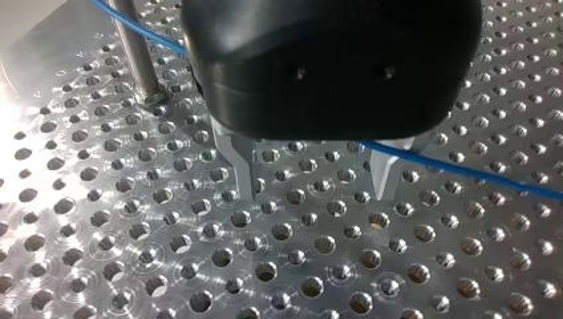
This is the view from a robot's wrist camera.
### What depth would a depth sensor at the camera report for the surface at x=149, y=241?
0.179 metres

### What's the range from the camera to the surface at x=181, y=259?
0.173 metres

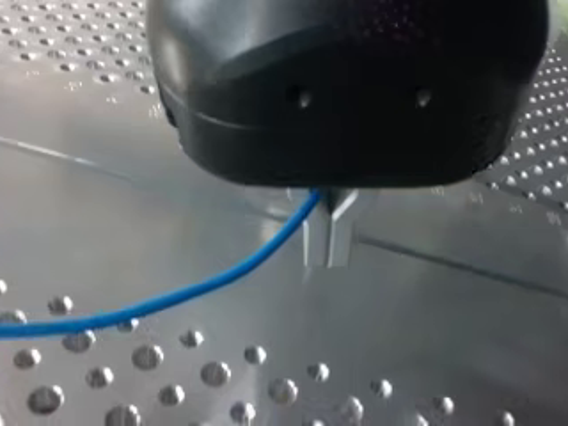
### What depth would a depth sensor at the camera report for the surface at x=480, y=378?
0.177 metres

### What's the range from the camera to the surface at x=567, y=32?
0.545 metres

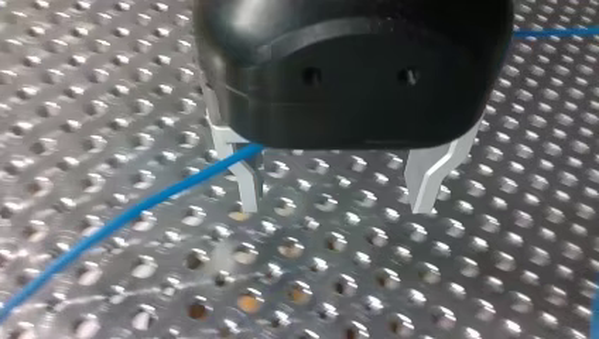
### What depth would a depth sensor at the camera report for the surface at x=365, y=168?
0.215 metres

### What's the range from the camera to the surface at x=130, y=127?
0.200 metres

